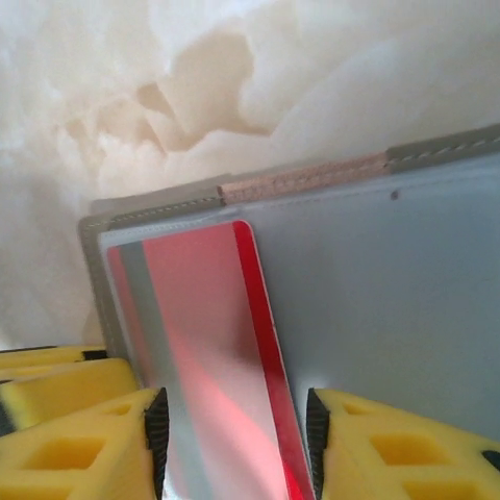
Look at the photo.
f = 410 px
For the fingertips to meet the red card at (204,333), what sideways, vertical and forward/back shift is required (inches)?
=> left by 0.4; up by 0.1; forward by 0.9
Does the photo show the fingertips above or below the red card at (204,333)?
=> below
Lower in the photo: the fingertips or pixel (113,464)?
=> pixel (113,464)
